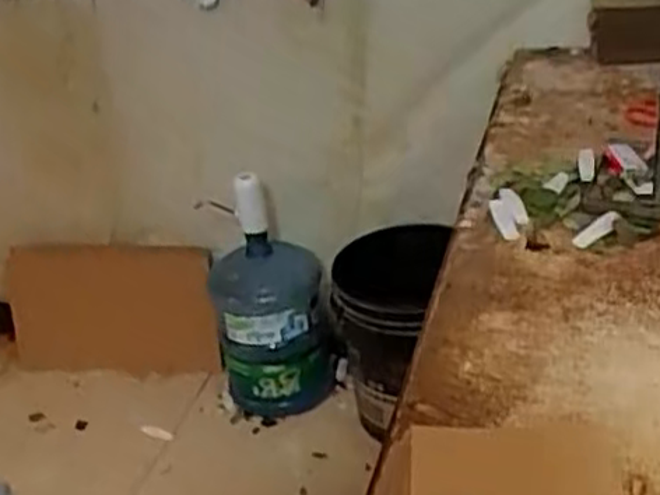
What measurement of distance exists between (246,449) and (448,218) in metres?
0.70

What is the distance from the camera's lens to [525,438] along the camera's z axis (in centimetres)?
84.4

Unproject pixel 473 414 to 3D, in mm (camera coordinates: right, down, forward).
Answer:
(144, 168, 904)

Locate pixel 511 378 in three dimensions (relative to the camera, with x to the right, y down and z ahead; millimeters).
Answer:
(189, 136, 936)

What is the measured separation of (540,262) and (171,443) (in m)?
1.24

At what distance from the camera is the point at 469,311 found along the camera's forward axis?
1.03m

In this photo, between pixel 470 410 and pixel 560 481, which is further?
pixel 470 410

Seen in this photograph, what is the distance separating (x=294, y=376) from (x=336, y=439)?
0.16 metres

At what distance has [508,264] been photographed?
1.11 meters

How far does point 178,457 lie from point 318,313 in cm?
48.5

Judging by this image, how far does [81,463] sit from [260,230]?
2.501 feet

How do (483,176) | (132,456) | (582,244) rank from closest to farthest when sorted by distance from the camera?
(582,244) → (483,176) → (132,456)

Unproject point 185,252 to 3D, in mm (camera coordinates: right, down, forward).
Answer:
(-341, 12, 2134)

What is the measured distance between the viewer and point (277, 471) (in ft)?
6.41

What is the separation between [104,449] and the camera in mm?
2162

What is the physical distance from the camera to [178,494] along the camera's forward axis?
2.04 m

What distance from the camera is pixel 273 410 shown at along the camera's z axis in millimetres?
2009

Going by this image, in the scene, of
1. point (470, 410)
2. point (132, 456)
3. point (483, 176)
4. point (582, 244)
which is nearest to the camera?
point (470, 410)

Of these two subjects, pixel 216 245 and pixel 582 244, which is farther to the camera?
pixel 216 245

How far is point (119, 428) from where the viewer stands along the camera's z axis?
84.55 inches

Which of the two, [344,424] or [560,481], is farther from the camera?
[344,424]

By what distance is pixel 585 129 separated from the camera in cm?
147.3

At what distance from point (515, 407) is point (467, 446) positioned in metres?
0.08
